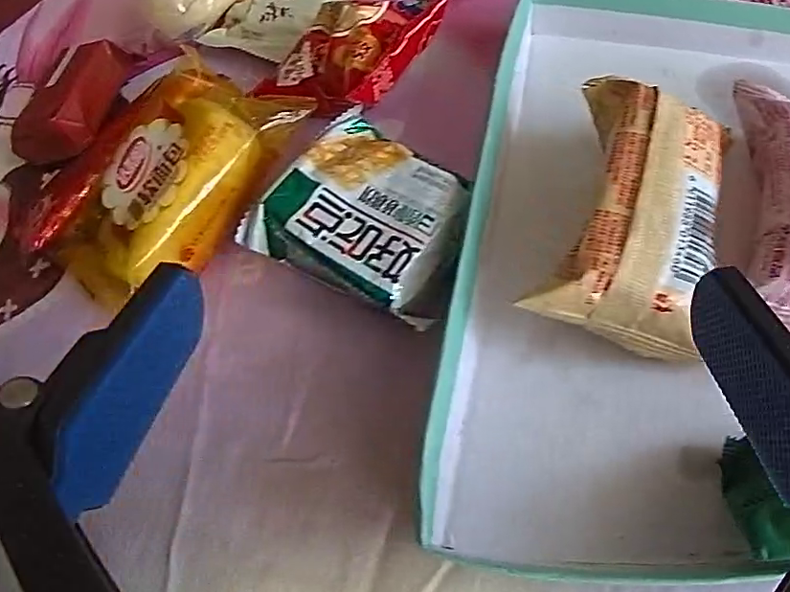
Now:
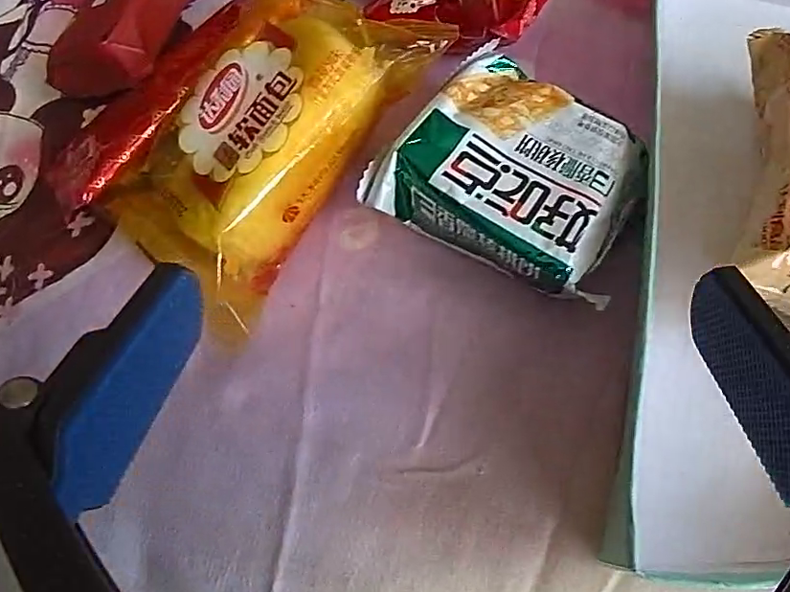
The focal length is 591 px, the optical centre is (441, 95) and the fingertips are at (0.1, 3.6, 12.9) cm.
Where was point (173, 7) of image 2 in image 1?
[112, 85]
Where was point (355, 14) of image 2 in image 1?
[235, 92]
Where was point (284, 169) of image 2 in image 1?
[177, 219]
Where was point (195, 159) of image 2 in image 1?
[115, 213]
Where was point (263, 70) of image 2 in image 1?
[162, 141]
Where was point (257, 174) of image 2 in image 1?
[156, 224]
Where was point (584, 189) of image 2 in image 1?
[411, 230]
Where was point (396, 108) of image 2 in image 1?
[272, 167]
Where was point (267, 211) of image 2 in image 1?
[166, 252]
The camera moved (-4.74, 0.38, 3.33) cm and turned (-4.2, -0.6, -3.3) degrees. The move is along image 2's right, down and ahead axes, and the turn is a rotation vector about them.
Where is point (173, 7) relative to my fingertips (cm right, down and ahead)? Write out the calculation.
In image 1: (112, 85)
Lens distortion: too large to triangulate
Depth ≈ 22.3 cm
Right of the camera ≈ -11.0 cm
Down from the camera ≈ -3.6 cm
From the fingertips = (right, down, depth) − fingertips = (-11.0, -3.6, 22.3) − (0.1, 3.6, 12.9) = (-11.1, -7.2, 9.4) cm
Would closing now pinch that exact spot? no
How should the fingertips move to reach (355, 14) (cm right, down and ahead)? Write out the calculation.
In image 1: (235, 92)
Lens distortion: too large to triangulate
Depth ≈ 17.3 cm
Right of the camera = (x − centre x) × depth ÷ focal length = (355 − 441) × 17.3 ÷ 591 = -2.5 cm
Down from the camera = (y − centre y) × depth ÷ focal length = (14 − 95) × 17.3 ÷ 591 = -2.4 cm
From the fingertips = (right, down, depth) − fingertips = (-2.5, -2.4, 17.3) − (0.1, 3.6, 12.9) = (-2.6, -6.0, 4.4) cm
Would closing now pinch that exact spot? no
